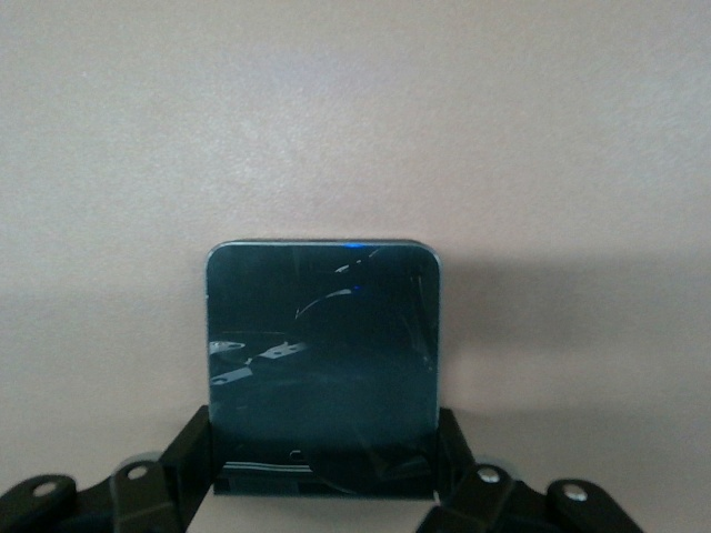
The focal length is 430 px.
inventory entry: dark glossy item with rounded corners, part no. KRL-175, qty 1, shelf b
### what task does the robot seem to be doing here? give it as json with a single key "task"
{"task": "gripping or holding a dark, shiny, rounded-corner object"}

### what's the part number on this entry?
KRL-175

### distance the surface at (12, 249) and the surface at (8, 327)
Tell me briefly.
Around 0.028m, point to point.

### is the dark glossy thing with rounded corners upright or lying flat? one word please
upright

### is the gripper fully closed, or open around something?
open, around a dark shiny object

### Compare the depth of the surface at (8, 327) and the spot at (324, 355); which is closer to the camera? Tell me briefly.
The spot at (324, 355) is closest.

